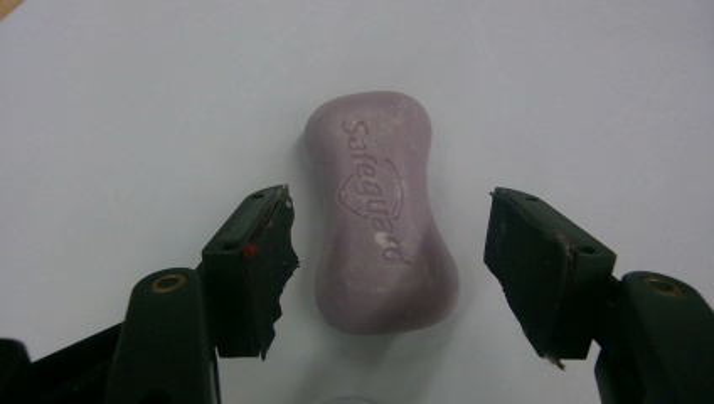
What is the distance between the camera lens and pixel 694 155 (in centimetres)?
15.4

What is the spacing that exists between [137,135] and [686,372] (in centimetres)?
20.6

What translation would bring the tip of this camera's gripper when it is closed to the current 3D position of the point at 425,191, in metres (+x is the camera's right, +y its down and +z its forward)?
(0.015, -0.006, 0.023)

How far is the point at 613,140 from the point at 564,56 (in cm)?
4.6

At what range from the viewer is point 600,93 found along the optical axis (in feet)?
0.542

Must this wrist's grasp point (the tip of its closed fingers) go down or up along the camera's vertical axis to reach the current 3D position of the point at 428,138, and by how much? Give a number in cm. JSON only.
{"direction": "up", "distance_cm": 2.7}

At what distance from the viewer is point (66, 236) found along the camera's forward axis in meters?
0.166

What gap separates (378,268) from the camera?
11.9 cm

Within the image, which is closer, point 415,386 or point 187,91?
point 415,386

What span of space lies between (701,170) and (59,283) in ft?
0.917

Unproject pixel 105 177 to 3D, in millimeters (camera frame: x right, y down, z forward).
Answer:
(-120, -12, 172)

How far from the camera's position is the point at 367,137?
0.434 feet

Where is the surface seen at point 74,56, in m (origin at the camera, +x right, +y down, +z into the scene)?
(-0.151, -0.078, 0.194)

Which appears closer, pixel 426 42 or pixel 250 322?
pixel 250 322

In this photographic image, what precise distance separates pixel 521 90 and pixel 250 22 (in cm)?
14.1

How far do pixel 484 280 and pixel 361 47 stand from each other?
0.406 ft

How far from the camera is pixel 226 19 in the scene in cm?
19.3

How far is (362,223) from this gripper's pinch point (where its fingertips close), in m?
0.016

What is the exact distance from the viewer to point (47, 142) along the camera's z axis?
180 millimetres

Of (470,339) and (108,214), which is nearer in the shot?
(470,339)

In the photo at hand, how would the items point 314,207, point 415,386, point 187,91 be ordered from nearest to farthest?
point 415,386
point 314,207
point 187,91

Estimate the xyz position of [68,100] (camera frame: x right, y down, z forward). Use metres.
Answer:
(-0.149, -0.053, 0.186)

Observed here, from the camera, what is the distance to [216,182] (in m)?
0.167

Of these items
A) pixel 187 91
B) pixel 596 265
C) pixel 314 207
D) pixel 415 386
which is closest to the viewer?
pixel 596 265

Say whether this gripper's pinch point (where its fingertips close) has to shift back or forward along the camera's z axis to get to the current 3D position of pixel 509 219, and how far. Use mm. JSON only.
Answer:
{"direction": "back", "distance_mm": 19}

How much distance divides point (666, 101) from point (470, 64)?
87 millimetres

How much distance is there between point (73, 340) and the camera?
15.2 centimetres
